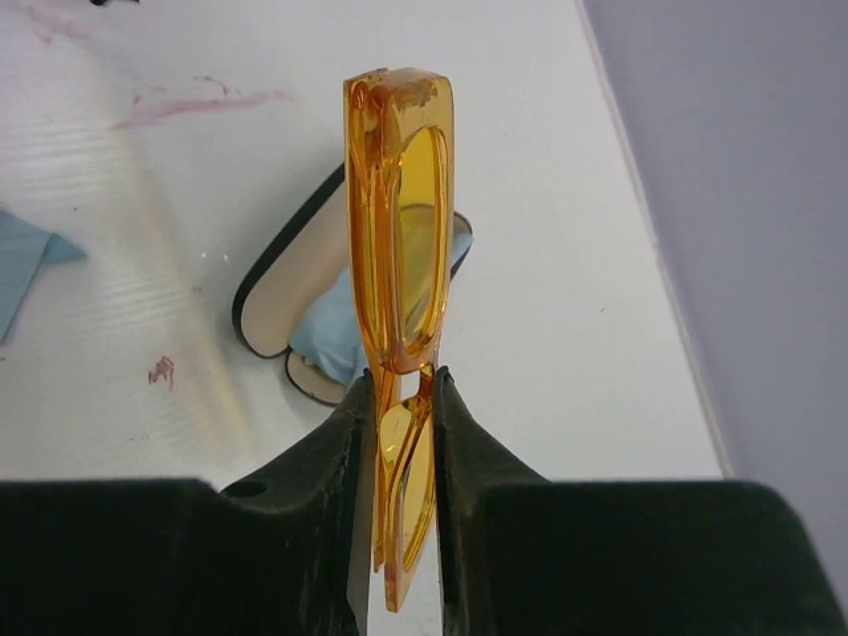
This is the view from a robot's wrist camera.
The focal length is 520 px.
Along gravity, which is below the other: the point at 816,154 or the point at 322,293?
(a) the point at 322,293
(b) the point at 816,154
a
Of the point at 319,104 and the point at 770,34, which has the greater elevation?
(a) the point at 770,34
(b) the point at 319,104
a
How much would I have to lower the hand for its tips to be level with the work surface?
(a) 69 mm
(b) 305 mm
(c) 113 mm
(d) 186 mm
d
